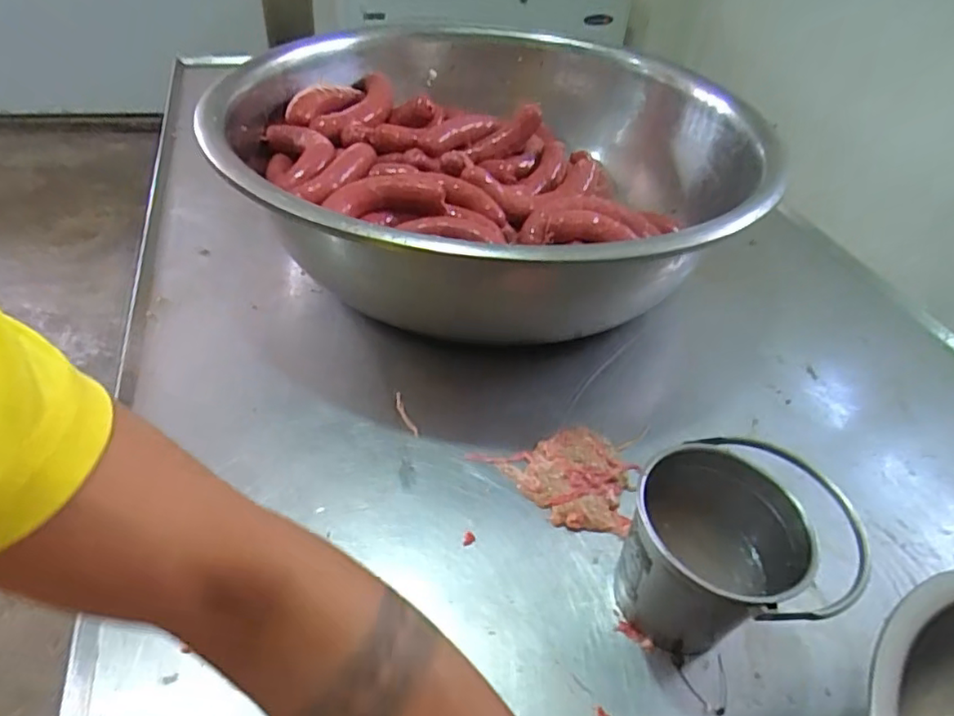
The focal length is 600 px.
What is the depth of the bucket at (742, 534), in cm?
51.2
